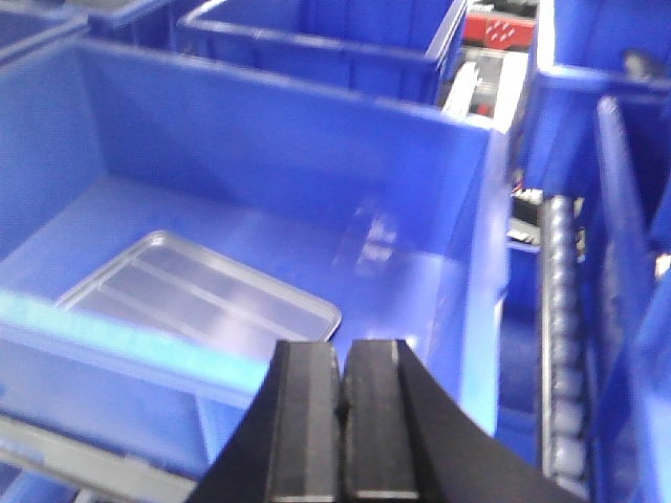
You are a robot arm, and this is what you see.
[request] What distance separates the blue box at x=315, y=115 from the camera in m?
[reply] Looks like 0.519 m.
[request] What distance separates pixel x=218, y=293 from the camera in m?
[reply] Looks like 0.503 m.
[request] What distance separates the silver tray at x=199, y=299 from the camera in m?
[reply] Looks like 0.497 m.
